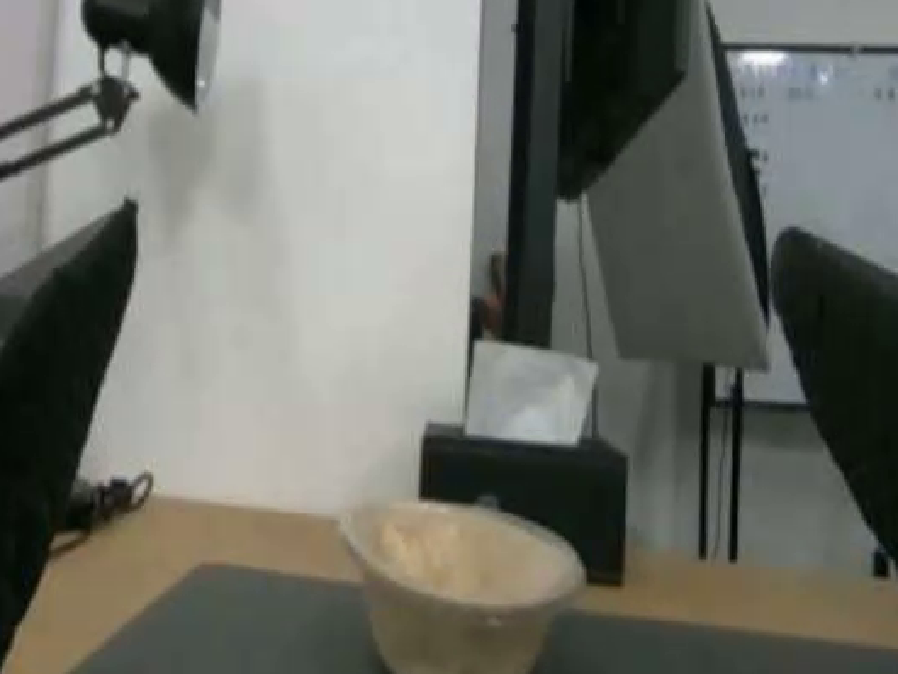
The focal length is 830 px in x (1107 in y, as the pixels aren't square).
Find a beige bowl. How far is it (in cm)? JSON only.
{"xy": [465, 617], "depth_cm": 46.2}
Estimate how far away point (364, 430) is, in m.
0.969
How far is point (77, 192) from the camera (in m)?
1.028
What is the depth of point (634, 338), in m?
2.177
